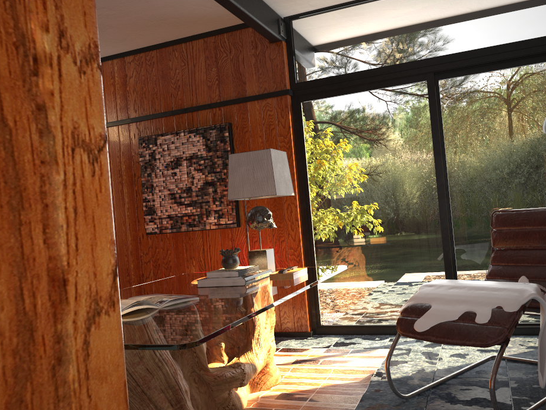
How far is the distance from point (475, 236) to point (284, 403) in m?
1.96

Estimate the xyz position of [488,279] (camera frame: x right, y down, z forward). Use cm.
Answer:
(132, 46, 323)

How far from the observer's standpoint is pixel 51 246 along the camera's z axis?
37 centimetres

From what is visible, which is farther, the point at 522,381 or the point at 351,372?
the point at 351,372

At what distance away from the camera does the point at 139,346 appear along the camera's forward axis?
5.00 ft

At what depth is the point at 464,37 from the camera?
12.4 ft

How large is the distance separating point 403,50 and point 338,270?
1.90m

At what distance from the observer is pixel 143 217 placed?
15.5 ft

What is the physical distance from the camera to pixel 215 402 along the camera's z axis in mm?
2542

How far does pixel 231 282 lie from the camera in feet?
8.80

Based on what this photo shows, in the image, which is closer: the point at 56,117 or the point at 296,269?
the point at 56,117

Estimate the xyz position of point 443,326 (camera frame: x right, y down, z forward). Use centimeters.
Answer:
(79, 56, 244)

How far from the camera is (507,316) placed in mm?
2291

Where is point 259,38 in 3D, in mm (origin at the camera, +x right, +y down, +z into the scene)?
(-114, -1359, 4297)

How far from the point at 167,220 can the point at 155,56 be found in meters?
1.45

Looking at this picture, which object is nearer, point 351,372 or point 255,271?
point 255,271

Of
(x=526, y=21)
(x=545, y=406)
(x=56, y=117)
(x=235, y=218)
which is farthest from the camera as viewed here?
(x=235, y=218)

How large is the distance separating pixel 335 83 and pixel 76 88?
3.88 metres

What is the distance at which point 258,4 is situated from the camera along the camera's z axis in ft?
12.5

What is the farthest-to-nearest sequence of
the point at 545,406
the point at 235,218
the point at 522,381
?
the point at 235,218
the point at 522,381
the point at 545,406

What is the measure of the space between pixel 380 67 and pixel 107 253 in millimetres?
3858

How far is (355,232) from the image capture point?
4.10 metres

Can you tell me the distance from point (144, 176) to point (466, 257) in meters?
2.74
